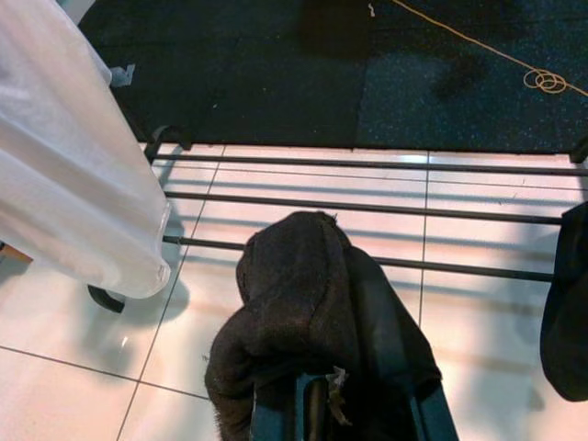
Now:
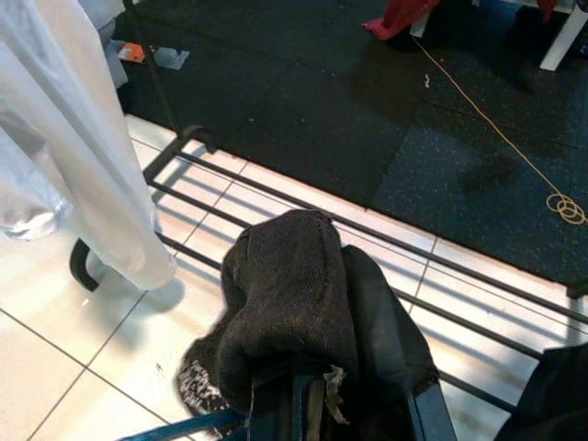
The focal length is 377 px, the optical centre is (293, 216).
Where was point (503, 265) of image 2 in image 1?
[501, 155]
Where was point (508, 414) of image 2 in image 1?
[549, 285]
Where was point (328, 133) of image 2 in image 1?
[292, 92]
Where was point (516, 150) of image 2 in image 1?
[479, 43]
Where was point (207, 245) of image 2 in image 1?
[213, 233]
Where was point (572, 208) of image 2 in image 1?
[551, 78]
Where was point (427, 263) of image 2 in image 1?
[427, 178]
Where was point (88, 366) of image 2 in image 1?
[140, 379]
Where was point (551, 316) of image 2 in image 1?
[561, 186]
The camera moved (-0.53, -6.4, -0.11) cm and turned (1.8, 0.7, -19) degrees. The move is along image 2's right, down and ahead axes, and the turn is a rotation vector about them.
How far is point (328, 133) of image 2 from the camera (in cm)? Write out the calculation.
Same point in image 1: (292, 92)
Lens distortion: small
Corrected for the turn = (292, 92) rotated by (-1.8, -0.7, 19) degrees = (326, 110)
Parallax in y = 110 - 133 = -23 px
Pixels from centre = 110 - 216 = -106 px
Depth = (focal length * move down - pixels from centre * move ahead) / parallax = (377 * (-6.4) - (-106) * (-0.11)) / (-23) = (-2412.8 - 11.66) / (-23) = -2424.46 / (-23) = 105.4 cm
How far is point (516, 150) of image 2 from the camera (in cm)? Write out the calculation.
Same point in image 1: (479, 43)
Lens distortion: small
Corrected for the turn = (479, 43) rotated by (-1.8, -0.7, 19) degrees = (515, 126)
Parallax in y = 126 - 150 = -24 px
Pixels from centre = 126 - 216 = -90 px
Depth = (focal length * move down - pixels from centre * move ahead) / parallax = (377 * (-6.4) - (-90) * (-0.11)) / (-24) = (-2412.8 - 9.9) / (-24) = -2422.7 / (-24) = 100.9 cm
